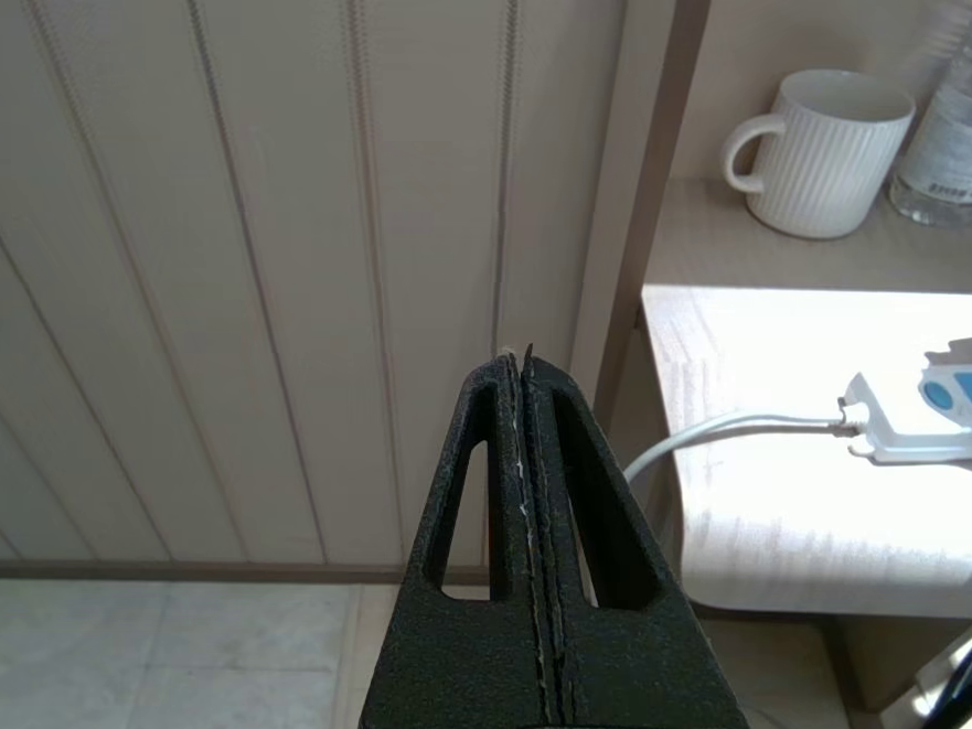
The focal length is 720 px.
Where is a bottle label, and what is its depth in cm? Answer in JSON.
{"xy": [961, 156], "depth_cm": 50.7}
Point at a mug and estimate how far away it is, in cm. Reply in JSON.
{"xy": [833, 128], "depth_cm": 47.4}
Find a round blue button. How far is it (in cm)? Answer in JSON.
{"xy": [936, 393], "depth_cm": 39.3}
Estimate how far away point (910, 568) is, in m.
0.374
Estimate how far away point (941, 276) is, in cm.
50.8
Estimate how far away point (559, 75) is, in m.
0.568
